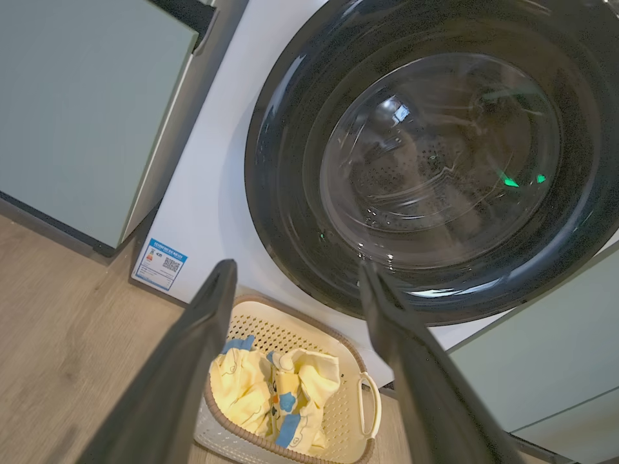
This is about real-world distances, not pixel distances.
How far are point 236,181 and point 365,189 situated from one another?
0.185 meters

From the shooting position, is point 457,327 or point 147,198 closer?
point 147,198

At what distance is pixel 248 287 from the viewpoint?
0.569 m

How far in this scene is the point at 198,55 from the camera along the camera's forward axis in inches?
14.07

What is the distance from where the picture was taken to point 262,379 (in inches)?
21.09

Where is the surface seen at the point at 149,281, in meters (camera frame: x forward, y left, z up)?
(0.588, 0.302, -0.093)

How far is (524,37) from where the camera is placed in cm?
31.8

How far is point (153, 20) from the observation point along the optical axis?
0.332 m

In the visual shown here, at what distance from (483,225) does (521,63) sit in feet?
0.729

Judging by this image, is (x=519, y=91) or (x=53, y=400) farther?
(x=53, y=400)

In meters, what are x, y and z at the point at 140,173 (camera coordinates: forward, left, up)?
(0.449, 0.245, 0.086)

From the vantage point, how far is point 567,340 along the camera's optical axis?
592 millimetres

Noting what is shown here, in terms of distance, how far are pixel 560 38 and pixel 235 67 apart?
344 millimetres

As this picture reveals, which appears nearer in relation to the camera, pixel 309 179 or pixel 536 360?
pixel 309 179

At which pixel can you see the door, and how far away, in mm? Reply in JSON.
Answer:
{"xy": [454, 154], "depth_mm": 421}

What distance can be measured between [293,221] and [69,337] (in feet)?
1.364

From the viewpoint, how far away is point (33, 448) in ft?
1.270

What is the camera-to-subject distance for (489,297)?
18.81 inches
